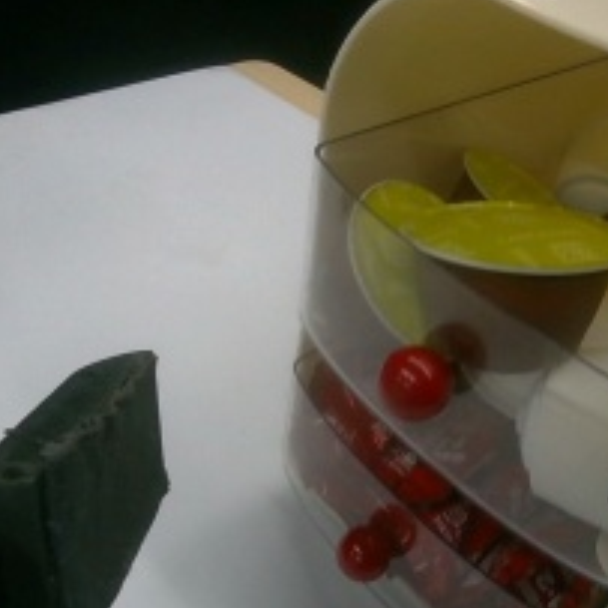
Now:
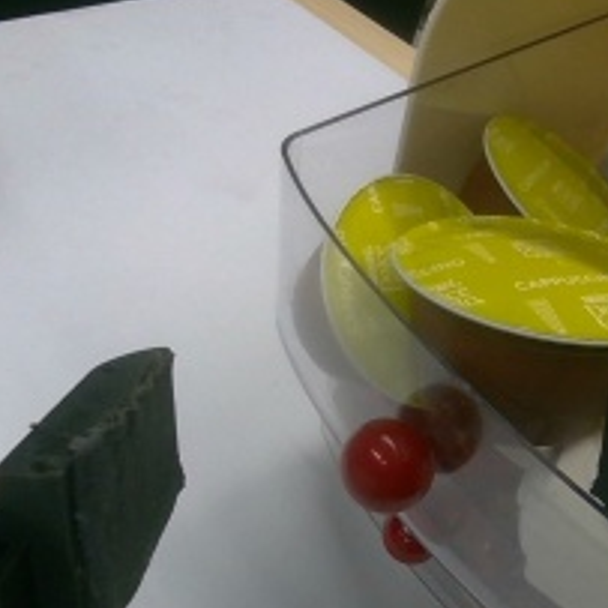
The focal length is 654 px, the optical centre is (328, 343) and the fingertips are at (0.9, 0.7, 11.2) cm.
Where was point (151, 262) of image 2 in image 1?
[122, 325]
